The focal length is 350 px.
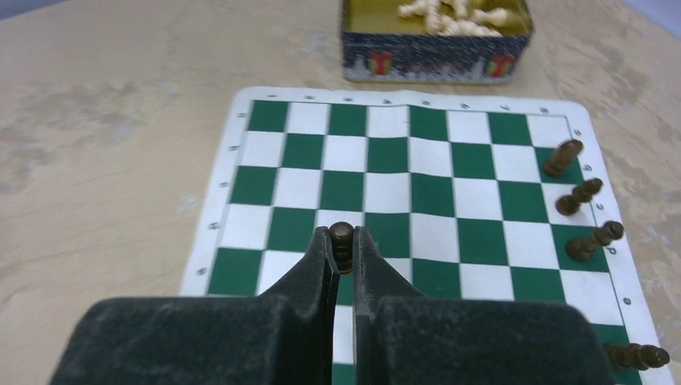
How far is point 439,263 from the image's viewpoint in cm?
25.9

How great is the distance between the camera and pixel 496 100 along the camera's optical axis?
1.084 feet

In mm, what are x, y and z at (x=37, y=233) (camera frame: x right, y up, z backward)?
(-249, -29, -276)

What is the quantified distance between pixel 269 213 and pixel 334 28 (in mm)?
230

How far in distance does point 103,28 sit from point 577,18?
1.756ft

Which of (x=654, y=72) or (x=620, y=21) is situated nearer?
(x=654, y=72)

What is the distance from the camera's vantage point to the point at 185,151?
0.310 m

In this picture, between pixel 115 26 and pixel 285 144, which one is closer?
pixel 285 144

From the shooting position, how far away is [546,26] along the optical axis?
38.2cm

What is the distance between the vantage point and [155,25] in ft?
1.278

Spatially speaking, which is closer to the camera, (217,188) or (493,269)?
(493,269)

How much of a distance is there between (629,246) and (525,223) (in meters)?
0.079

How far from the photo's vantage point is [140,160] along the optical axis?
307 mm

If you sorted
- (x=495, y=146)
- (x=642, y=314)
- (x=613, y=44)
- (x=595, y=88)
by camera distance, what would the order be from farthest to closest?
(x=613, y=44), (x=595, y=88), (x=495, y=146), (x=642, y=314)

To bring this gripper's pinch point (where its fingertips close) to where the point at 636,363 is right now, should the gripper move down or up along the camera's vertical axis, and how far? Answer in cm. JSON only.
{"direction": "down", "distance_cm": 8.3}

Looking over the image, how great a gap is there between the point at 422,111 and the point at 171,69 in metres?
0.259

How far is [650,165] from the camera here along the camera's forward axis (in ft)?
0.978

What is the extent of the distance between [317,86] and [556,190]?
0.235 m

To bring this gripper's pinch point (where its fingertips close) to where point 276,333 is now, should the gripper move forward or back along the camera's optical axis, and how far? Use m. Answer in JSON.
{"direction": "back", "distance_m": 0.116}

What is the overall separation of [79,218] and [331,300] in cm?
30.0

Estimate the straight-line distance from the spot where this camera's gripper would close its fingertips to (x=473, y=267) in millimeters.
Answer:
148

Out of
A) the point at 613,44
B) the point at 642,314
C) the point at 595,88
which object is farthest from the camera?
the point at 613,44

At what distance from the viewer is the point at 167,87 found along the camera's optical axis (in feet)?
1.136

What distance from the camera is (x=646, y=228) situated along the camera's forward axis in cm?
27.2

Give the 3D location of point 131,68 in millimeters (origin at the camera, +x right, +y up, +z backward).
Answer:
(-224, 135, -359)

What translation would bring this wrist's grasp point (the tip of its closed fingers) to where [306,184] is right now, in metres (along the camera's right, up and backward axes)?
(-0.032, 0.027, -0.142)

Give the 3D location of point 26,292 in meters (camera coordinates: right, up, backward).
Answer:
(-0.237, -0.070, -0.255)
